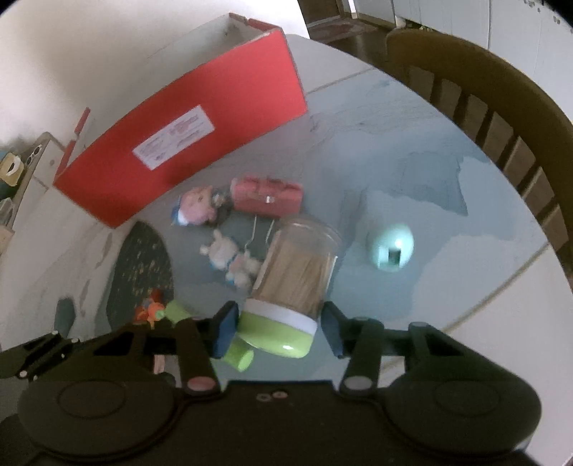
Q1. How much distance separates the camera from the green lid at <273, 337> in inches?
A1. 4.6 inches

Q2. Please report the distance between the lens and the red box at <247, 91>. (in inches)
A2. 8.9 inches

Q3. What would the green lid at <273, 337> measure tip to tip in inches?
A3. 1.4 inches

